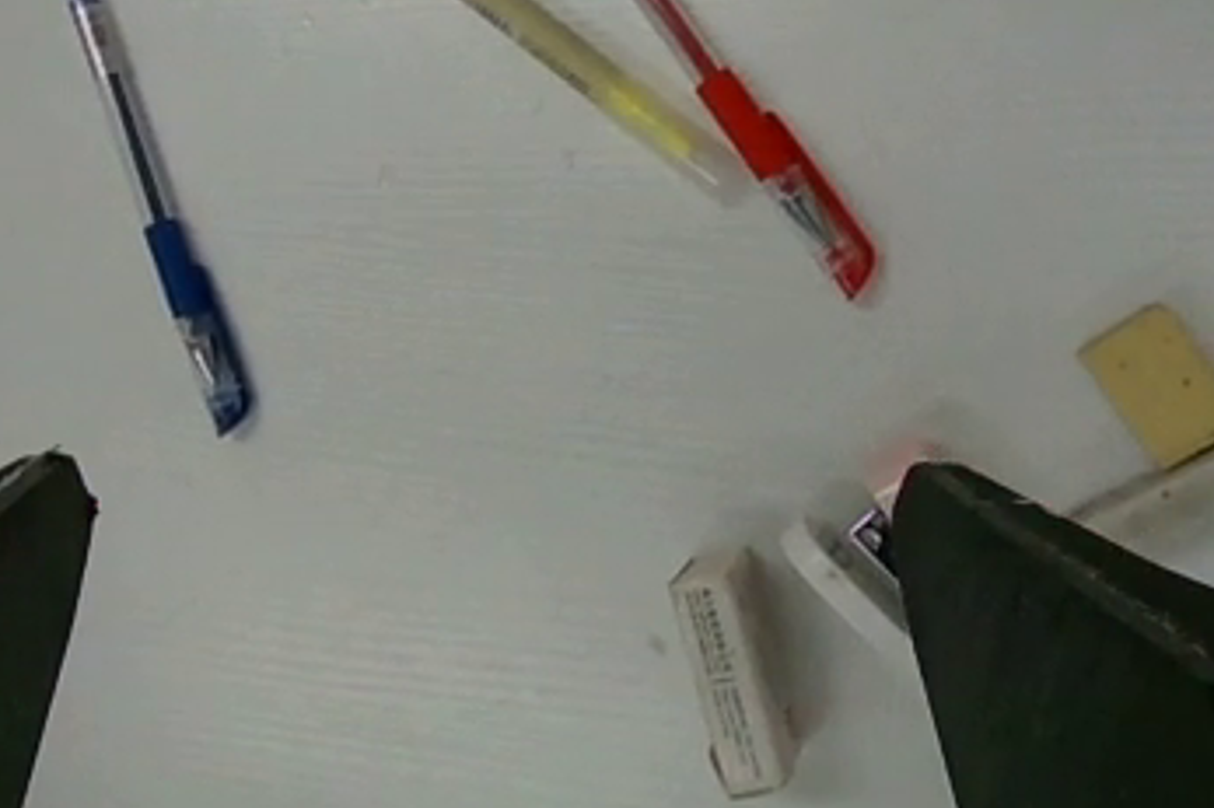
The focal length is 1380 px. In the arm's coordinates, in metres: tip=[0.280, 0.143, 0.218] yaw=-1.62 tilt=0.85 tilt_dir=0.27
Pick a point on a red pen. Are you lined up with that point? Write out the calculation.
Red pen: at (760, 138)
Spot straight below the gripper: (781, 333)
Gap right in the picture ~ -0.004 m
Gap up in the picture ~ 0.049 m
Picture right, in the arm's axes = (cos(yaw), sin(yaw)) = (cos(-1.62), sin(-1.62)) = (-0.049, -0.999)
Picture up, in the arm's axes = (-sin(yaw), cos(yaw)) = (0.999, -0.049)
Move = gap right * picture right + gap up * picture up = -0.004 * (-0.049, -0.999) + 0.049 * (0.999, -0.049) = (0.049, 0.002) m
Goal = tip + move = (0.280, 0.143) + (0.049, 0.002) = (0.329, 0.145) m
Distance to move = sqrt(0.049**2 + 0.002**2) = 0.049 m
Lined up (within 0.02 m)? 0.049 >= 0.02, so no
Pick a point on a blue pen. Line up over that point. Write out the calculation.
Blue pen: at (194, 306)
Spot straight below the gripper: (781, 333)
Gap right in the picture ~ -0.167 m
Gap up in the picture ~ 0.004 m
Picture right, in the arm's axes = (cos(yaw), sin(yaw)) = (cos(-1.62), sin(-1.62)) = (-0.049, -0.999)
Picture up, in the arm's axes = (-sin(yaw), cos(yaw)) = (0.999, -0.049)
Move = gap right * picture right + gap up * picture up = -0.167 * (-0.049, -0.999) + 0.004 * (0.999, -0.049) = (0.012, 0.167) m
Goal = tip + move = (0.280, 0.143) + (0.012, 0.167) = (0.292, 0.310) m
Distance to move = sqrt(0.012**2 + 0.167**2) = 0.167 m
Lined up before the move (within 0.02 m)? 0.167 >= 0.02, so no
